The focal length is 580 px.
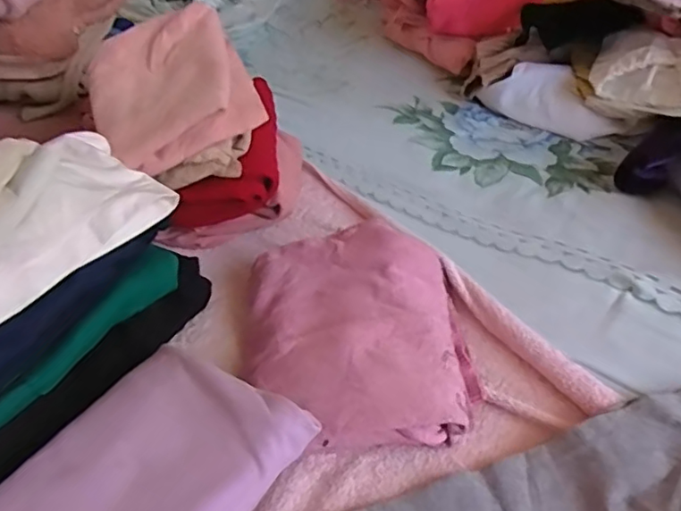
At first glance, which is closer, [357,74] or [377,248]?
[377,248]

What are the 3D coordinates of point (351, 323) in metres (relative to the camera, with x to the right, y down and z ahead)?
(0.010, 0.057, 0.483)

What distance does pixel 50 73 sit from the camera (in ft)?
2.583

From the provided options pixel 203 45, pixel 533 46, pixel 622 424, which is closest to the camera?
pixel 622 424

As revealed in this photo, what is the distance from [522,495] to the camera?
0.402 m

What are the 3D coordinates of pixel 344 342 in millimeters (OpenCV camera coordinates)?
(4, 70, 470)

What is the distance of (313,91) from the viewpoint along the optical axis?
0.897 m

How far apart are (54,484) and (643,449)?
0.422m

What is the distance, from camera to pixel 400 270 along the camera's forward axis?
0.513 meters

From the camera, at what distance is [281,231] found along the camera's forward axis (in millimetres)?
677

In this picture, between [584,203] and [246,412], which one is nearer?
[246,412]

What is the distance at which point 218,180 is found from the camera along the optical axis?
0.595 m

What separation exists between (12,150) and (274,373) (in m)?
0.293

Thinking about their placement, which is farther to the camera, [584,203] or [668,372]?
[584,203]

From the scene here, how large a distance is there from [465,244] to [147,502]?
394 mm

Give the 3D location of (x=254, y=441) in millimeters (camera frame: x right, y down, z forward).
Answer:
(-59, 129, 405)

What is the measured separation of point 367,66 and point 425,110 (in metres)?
0.164

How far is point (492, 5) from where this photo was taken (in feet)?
2.672

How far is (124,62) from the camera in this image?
62.7 cm

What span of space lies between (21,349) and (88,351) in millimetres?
52

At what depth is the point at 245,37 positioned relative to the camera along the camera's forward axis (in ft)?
3.567

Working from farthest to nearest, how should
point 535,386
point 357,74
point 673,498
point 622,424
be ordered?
point 357,74 > point 535,386 > point 622,424 > point 673,498

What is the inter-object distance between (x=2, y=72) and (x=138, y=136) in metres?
0.387
